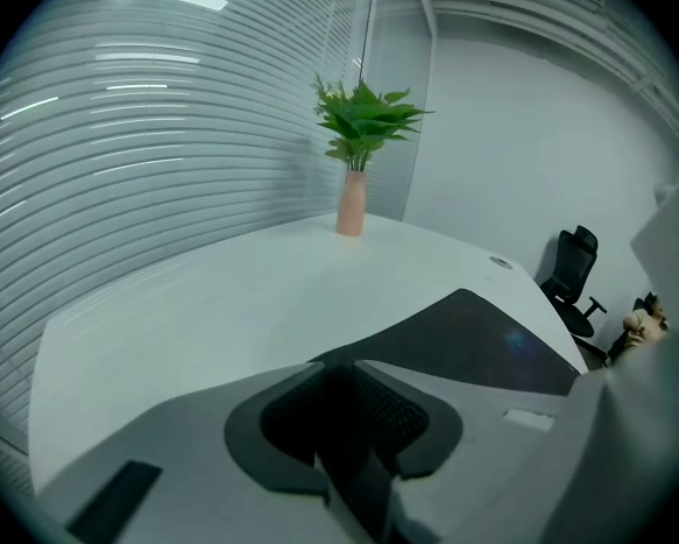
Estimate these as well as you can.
The surface at <421, 163> and the surface at <370, 309>: which one is nearer to the camera?
=> The surface at <370, 309>
which is deeper the surface at <416, 336> or the surface at <400, 383>
=> The surface at <416, 336>
Compute the norm of the vector from the surface at <342, 226> to the surface at <205, 149>. Use centimeters. No need to be exact. Spell it out.
=> Twenty-nine centimetres
Between the surface at <400, 383> and the surface at <495, 289>, what's the distance (centimeters)? No need to be exact. Spell it out.
=> Thirty-one centimetres
Quick check: how far is the surface at <370, 309> from the surface at <416, 336> (centimeters)? No need to be exact. Spell it out.
=> Five centimetres
Identify the one closer to the camera: the surface at <495, 289> or the surface at <205, 149>.
=> The surface at <205, 149>
